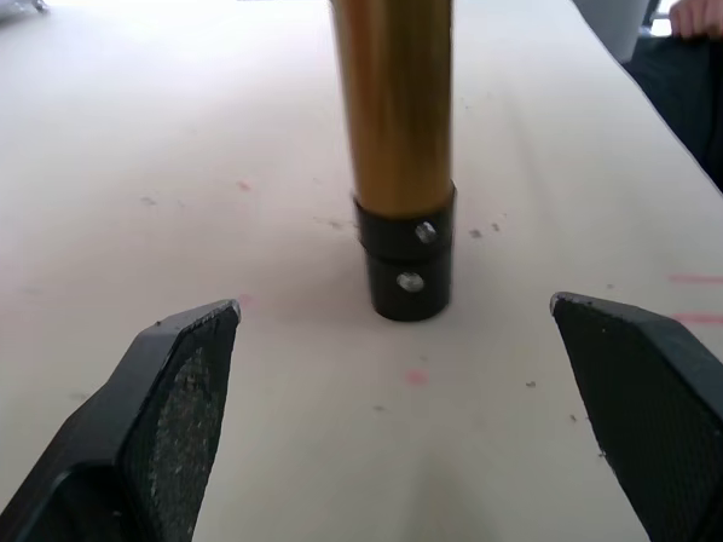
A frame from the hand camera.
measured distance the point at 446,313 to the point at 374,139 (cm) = 6.7
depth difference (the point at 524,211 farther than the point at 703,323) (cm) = 5.5
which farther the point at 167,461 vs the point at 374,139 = point at 374,139
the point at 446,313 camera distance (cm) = 16.4
